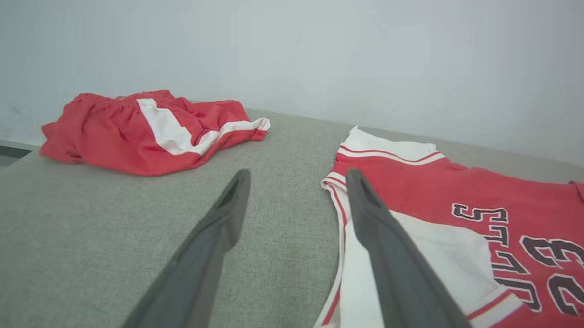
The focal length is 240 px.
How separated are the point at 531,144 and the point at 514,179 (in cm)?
47.7

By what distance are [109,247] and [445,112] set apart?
713mm

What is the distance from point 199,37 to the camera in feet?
1.74

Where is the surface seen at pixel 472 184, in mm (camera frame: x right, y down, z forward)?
(233, 26, 306)

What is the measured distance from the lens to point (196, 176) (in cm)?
26.4

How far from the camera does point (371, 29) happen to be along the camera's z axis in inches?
20.11

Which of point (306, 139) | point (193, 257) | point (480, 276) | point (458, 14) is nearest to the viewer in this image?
point (193, 257)

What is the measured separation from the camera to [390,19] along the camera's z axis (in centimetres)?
49.9

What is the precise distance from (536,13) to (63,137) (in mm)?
874

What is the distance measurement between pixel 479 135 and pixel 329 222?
2.101ft

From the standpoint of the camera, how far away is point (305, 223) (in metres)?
0.23

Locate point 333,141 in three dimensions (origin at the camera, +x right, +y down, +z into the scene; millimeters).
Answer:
(64, -35, 368)

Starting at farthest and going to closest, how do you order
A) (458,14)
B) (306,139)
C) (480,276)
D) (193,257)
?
1. (458,14)
2. (306,139)
3. (480,276)
4. (193,257)

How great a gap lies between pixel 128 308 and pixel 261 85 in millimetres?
513

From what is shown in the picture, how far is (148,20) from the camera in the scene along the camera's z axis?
1.684 feet

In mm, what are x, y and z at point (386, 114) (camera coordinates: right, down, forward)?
(247, -128, 618)

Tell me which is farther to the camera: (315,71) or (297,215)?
(315,71)

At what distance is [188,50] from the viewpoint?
54.6 centimetres

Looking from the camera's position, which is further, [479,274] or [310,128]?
[310,128]

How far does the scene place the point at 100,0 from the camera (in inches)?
19.39

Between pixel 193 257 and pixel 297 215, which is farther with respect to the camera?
pixel 297 215

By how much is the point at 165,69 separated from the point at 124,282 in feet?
1.76

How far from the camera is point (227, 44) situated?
53.7 cm
